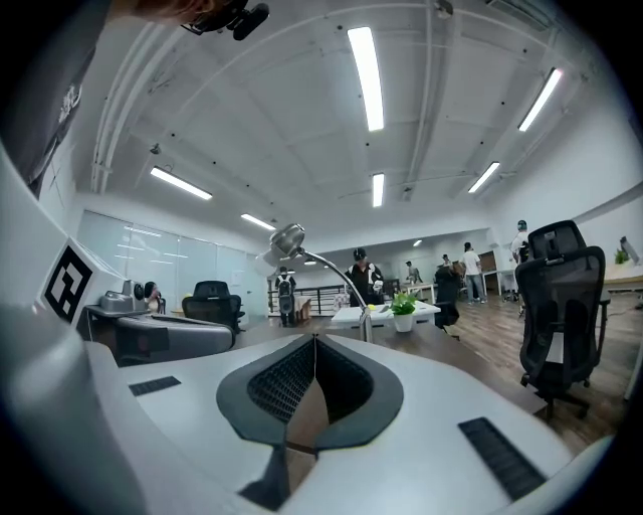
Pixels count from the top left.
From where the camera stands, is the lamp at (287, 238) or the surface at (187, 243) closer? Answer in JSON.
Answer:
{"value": "lamp at (287, 238)"}
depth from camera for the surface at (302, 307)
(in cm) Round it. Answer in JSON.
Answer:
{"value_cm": 399}
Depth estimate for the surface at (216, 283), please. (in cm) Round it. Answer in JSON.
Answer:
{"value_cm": 113}
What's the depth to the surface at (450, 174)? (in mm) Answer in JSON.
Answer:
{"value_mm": 2868}
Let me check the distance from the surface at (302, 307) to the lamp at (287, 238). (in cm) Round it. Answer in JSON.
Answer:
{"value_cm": 398}
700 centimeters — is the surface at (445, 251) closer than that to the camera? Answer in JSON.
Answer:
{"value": true}
